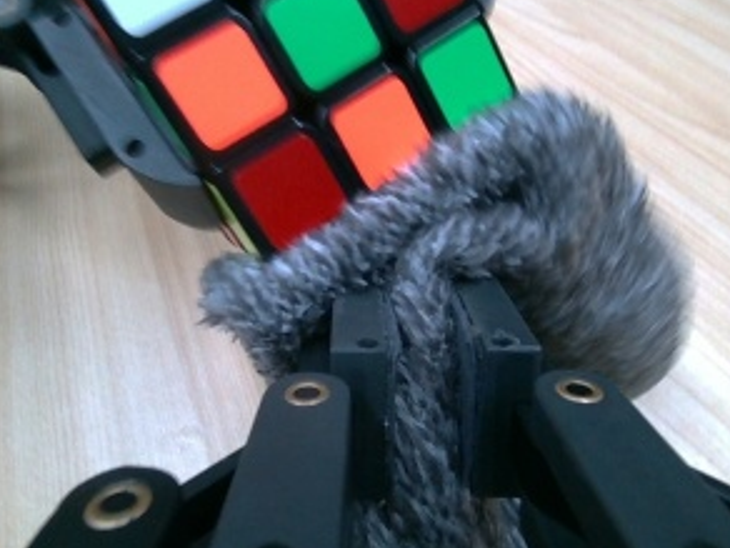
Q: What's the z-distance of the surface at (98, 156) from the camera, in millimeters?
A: 92 mm
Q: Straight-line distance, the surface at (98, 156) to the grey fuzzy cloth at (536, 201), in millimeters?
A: 75 mm
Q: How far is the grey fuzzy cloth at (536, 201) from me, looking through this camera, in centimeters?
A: 9.4 cm
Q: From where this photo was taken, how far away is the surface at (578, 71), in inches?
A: 11.8 in
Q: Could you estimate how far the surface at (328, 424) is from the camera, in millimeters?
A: 63 mm
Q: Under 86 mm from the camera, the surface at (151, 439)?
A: no
